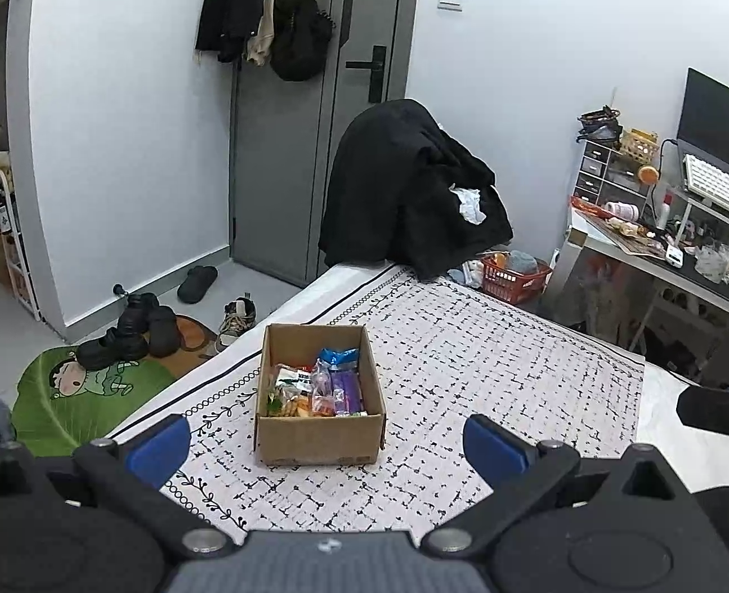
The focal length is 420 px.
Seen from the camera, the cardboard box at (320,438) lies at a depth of 48 centimeters.
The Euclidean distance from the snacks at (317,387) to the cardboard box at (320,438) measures 11 centimeters.
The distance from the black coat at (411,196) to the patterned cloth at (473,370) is 42 centimeters.
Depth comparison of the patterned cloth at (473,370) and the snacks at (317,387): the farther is the patterned cloth.
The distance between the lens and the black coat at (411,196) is 93 centimeters.
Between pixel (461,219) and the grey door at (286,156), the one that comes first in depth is pixel (461,219).
